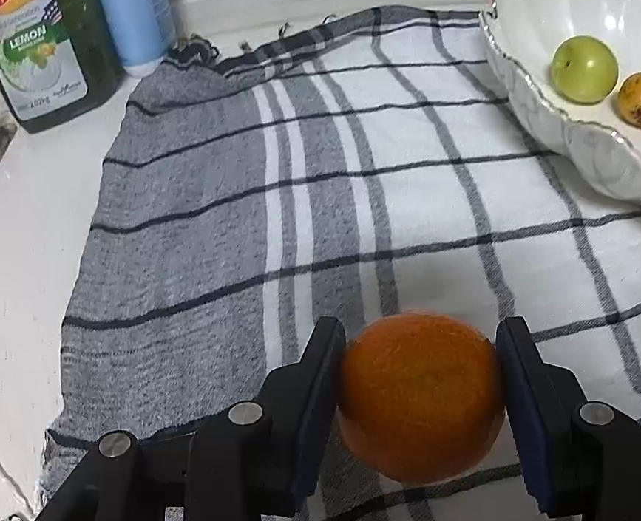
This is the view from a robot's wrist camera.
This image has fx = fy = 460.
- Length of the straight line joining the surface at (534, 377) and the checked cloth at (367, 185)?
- 7.4 inches
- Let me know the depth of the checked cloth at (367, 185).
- 10.1 inches
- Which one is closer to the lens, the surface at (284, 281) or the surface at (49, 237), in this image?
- the surface at (284, 281)
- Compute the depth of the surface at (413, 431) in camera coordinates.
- 3.7 inches
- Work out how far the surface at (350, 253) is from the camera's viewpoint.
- 9.0 inches
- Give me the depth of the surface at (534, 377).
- 3.2 inches
